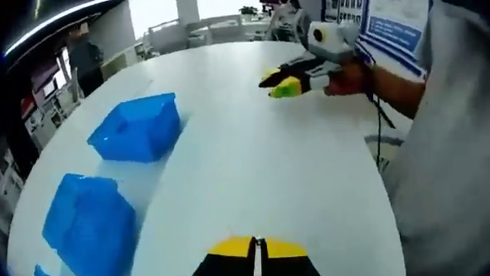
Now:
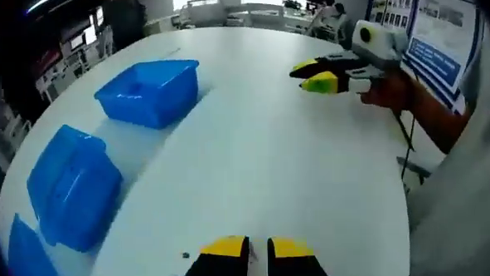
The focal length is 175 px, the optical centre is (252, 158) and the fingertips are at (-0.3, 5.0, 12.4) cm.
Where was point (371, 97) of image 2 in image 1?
[333, 89]
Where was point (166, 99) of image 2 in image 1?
[154, 132]
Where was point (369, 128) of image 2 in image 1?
[337, 118]
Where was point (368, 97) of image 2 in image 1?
[330, 90]
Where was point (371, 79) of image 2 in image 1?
[330, 74]
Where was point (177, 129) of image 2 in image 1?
[171, 157]
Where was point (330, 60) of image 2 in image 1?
[291, 65]
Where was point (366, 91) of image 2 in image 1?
[327, 85]
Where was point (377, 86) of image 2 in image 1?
[336, 78]
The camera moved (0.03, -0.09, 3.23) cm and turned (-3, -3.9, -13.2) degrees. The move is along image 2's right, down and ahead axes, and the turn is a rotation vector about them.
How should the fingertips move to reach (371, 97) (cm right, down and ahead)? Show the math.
Same point in image 1: (333, 89)
Lens distortion: too large to triangulate
Depth: about 21.6 cm
Right of the camera: about 18.7 cm
Down from the camera: about -9.5 cm
From the fingertips = (right, down, depth) - fingertips = (18.7, -9.5, 21.6) - (-0.3, 5.0, 12.4) = (19.0, -14.5, 9.2) cm
Would the fingertips close on that exact spot? no
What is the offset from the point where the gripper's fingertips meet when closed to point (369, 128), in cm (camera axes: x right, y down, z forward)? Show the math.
Same point in image 1: (337, 118)
Lens distortion: too large to triangulate
Depth: about 23.6 cm
Right of the camera: about 19.0 cm
Down from the camera: about -4.9 cm
From the fingertips = (right, down, depth) - fingertips = (19.0, -4.9, 23.6) - (-0.3, 5.0, 12.4) = (19.3, -9.9, 11.2) cm
Would the fingertips close on that exact spot? no
